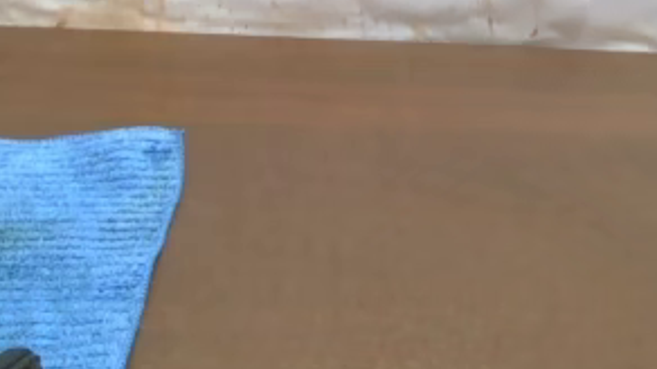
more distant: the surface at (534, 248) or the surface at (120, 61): surface at (120, 61)
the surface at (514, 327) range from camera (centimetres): 35
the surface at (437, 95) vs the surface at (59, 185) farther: surface at (437, 95)
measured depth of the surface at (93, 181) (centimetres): 41
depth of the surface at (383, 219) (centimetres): 41
